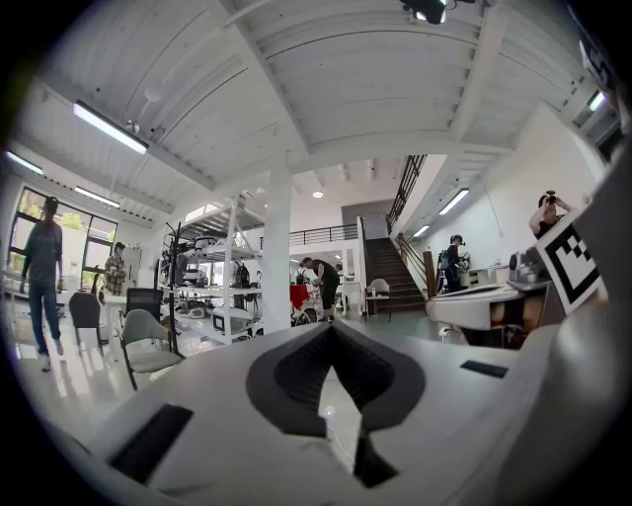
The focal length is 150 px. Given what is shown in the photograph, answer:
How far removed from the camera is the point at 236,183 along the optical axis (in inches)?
76.43

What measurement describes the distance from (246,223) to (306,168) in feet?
3.452

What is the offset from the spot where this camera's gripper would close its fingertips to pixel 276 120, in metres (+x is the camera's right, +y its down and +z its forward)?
(-0.521, -1.458, 1.170)

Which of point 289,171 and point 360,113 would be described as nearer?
point 360,113

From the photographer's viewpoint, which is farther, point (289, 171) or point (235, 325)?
point (289, 171)

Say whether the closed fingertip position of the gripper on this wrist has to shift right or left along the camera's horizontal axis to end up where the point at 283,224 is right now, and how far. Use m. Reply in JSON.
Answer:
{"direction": "left", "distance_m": 0.454}

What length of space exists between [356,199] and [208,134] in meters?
6.559

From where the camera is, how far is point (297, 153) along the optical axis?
1.723 m

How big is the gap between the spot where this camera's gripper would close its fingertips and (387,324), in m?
2.563

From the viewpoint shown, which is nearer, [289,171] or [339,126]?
[339,126]

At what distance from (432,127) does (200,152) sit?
3002mm

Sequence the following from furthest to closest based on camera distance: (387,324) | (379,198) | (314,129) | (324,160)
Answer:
(379,198)
(387,324)
(324,160)
(314,129)

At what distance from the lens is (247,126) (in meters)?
1.295

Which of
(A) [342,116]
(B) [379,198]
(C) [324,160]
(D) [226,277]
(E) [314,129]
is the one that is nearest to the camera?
(D) [226,277]

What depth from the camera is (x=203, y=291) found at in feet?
3.885

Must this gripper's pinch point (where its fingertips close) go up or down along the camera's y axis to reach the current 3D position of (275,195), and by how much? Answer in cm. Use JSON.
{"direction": "up", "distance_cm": 69.7}

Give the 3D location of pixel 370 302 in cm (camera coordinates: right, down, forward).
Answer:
(96.9, 109.7, 287.0)

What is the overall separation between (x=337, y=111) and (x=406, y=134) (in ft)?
2.961

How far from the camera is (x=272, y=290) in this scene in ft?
4.721

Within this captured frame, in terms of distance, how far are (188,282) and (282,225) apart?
1.361 metres

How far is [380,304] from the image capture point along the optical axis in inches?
118.78

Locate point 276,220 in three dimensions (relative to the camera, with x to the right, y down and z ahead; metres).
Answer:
(-0.523, -0.315, 1.594)

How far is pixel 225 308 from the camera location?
105.5 centimetres

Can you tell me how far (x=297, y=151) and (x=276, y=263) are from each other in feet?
4.740

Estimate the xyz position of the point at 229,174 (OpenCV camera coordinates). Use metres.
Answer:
(-1.502, -1.202, 2.017)

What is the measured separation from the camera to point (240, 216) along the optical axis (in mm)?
1518

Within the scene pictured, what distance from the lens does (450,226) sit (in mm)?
3265
